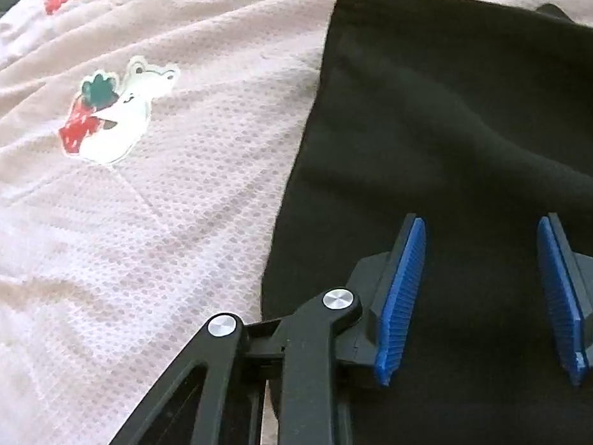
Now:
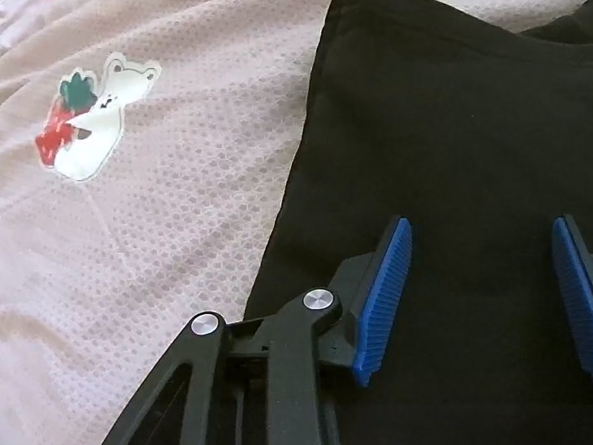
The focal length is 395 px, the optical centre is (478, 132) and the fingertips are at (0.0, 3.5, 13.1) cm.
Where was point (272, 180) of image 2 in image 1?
[288, 150]
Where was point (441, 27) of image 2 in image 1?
[435, 22]
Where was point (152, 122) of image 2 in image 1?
[178, 111]
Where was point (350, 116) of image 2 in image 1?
[358, 101]
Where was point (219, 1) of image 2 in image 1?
[231, 14]
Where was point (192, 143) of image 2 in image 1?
[218, 124]
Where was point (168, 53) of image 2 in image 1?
[186, 57]
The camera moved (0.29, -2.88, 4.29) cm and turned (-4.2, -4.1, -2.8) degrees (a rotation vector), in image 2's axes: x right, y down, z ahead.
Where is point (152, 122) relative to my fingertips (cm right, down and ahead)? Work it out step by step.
In image 1: (178, 111)
Lens distortion: too large to triangulate
Depth by eye ≈ 14.5 cm
Right of the camera ≈ -16.0 cm
Down from the camera ≈ -0.5 cm
From the fingertips = (right, down, depth) - fingertips = (-16.0, -0.5, 14.5) - (0.0, 3.5, 13.1) = (-16.0, -4.0, 1.4) cm
Between the fingers? no
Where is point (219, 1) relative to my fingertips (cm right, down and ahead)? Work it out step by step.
In image 1: (231, 14)
Lens distortion: too large to triangulate
Depth by eye ≈ 18.7 cm
Right of the camera ≈ -15.3 cm
Down from the camera ≈ -7.7 cm
From the fingertips = (right, down, depth) - fingertips = (-15.3, -7.7, 18.7) - (0.0, 3.5, 13.1) = (-15.3, -11.2, 5.6) cm
Between the fingers? no
